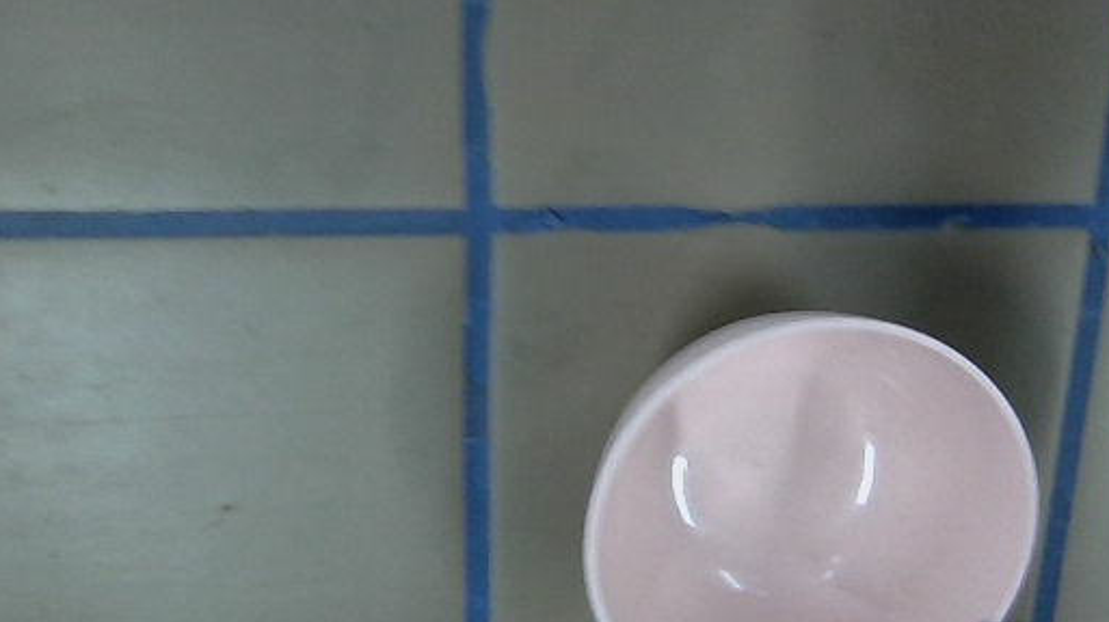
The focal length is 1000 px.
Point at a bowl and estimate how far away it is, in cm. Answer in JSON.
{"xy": [816, 499], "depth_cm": 39.1}
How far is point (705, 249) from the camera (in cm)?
36.8
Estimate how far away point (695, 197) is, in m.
0.363
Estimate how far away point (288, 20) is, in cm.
33.5
